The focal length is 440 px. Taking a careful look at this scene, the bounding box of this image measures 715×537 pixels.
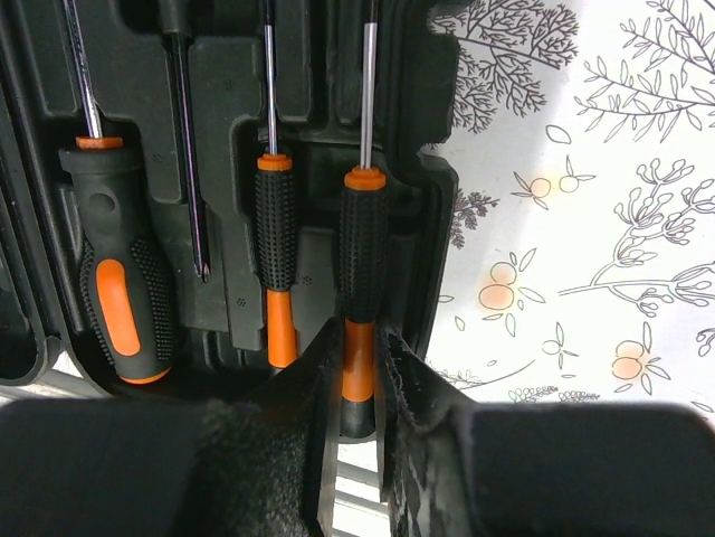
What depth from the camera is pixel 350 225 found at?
11.7cm

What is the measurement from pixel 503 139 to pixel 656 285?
0.074 m

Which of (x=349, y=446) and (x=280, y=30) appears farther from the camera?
(x=349, y=446)

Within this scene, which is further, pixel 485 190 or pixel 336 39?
pixel 485 190

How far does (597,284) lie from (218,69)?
0.143 meters

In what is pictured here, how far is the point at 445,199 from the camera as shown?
120 millimetres

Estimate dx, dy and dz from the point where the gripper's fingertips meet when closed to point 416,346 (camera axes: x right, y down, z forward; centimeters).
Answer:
(1.9, 0.5, -0.5)

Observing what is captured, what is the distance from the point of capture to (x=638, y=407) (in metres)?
0.034

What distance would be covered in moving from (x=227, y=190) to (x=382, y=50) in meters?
0.064

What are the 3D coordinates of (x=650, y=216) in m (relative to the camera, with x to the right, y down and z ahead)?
(0.095, -0.019, 0.142)

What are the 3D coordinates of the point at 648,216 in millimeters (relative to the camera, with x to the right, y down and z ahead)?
(94, -19, 142)

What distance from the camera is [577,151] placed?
0.139 metres

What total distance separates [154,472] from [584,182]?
148mm

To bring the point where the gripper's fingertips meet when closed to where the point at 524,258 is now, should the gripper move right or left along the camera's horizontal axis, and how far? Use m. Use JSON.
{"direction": "right", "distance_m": 0.059}

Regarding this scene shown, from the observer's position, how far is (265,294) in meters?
0.155

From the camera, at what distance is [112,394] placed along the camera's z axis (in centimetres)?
17.8

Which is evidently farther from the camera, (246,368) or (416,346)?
(246,368)

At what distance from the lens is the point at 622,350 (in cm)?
16.2

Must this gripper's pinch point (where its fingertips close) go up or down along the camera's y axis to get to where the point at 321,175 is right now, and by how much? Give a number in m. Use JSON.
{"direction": "up", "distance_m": 0.051}

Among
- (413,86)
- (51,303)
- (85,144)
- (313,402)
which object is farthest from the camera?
(51,303)

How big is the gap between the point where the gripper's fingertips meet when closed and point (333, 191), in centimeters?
4.7

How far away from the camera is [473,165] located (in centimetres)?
14.6

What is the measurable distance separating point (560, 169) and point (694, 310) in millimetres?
70

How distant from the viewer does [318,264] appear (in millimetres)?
145

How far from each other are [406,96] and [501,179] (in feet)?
0.166

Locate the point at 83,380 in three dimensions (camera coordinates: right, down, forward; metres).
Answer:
(-0.146, 0.056, 0.227)

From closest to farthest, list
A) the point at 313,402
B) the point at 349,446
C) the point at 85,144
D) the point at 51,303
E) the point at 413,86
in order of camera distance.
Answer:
the point at 313,402
the point at 413,86
the point at 85,144
the point at 51,303
the point at 349,446
